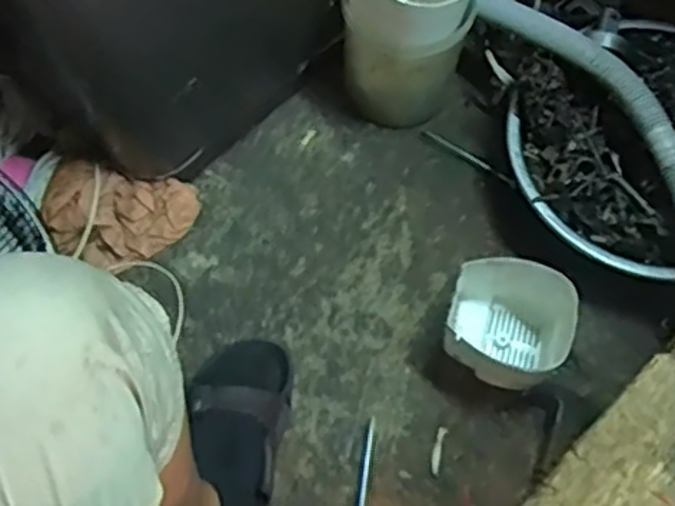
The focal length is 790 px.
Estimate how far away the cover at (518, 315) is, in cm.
79.5
